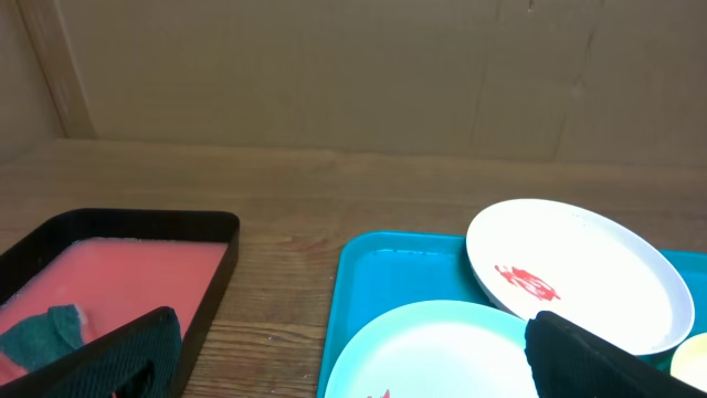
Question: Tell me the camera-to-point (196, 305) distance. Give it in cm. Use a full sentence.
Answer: Seen from the camera, point (196, 305) lies at a depth of 30.8 cm.

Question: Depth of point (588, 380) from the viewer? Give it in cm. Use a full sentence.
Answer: The distance between the lens and point (588, 380) is 7.2 cm.

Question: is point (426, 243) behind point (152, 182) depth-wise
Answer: no

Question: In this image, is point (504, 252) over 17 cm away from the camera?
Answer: yes

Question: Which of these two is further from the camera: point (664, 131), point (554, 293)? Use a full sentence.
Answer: Between point (664, 131) and point (554, 293), the object deeper in the scene is point (664, 131).

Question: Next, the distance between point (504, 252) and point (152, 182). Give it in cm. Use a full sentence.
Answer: Point (504, 252) and point (152, 182) are 46.7 cm apart.

